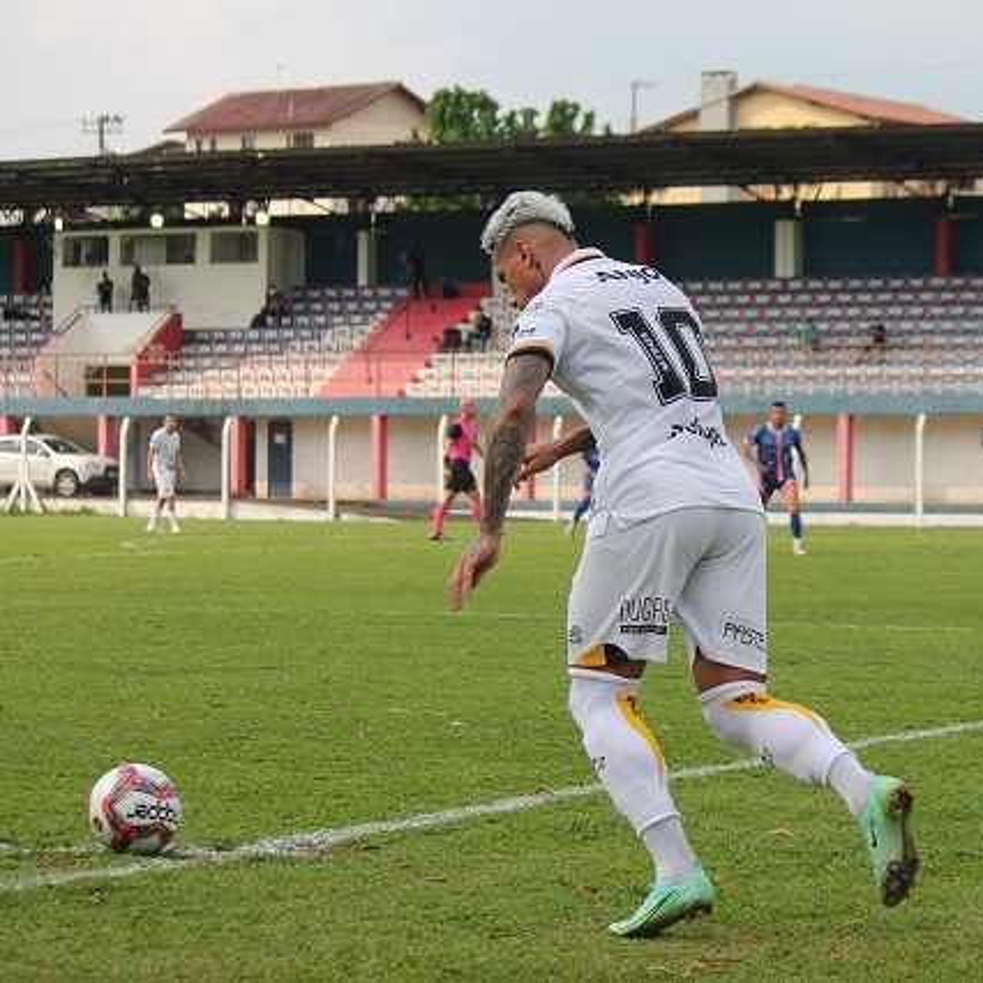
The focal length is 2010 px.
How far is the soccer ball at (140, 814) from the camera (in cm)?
622.3
